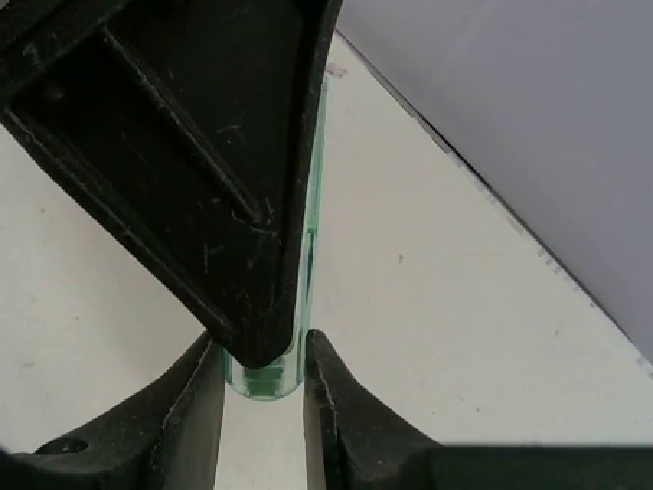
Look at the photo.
Could you estimate how far the point at 12,16 is from the camera? Answer: 92 millimetres
Could you estimate how far the point at 614,242 is from the camera? Answer: 611 millimetres
Could you estimate how far the point at 388,340 is from the camera? Answer: 472 millimetres
